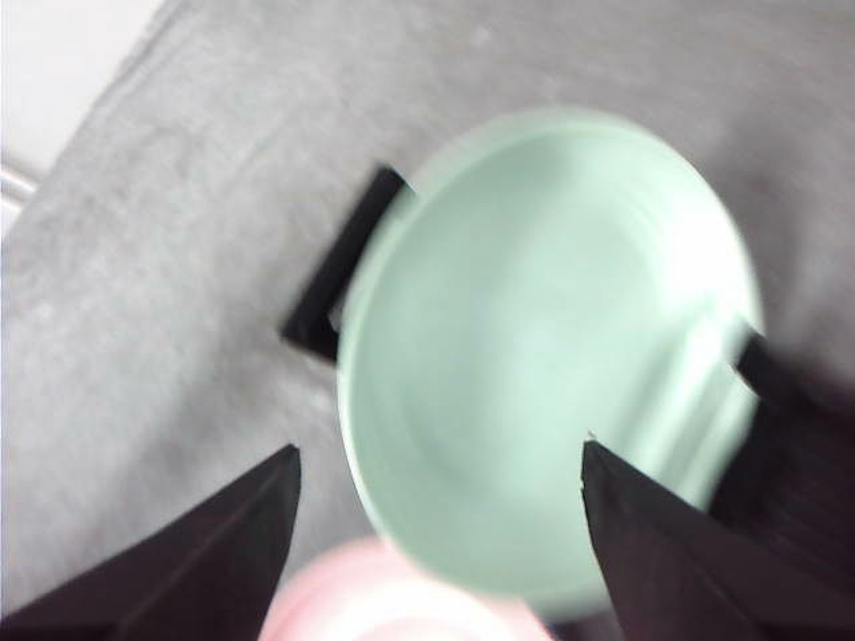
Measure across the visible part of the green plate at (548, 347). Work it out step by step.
Real size ~ 19.2 cm
Opposite edges: (430, 569), (663, 144)
Size in pixels = sqrt((663 - 430)**2 + (569 - 144)**2) = 485 px
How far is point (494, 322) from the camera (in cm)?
25.9
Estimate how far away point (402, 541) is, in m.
0.227
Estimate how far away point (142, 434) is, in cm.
47.2
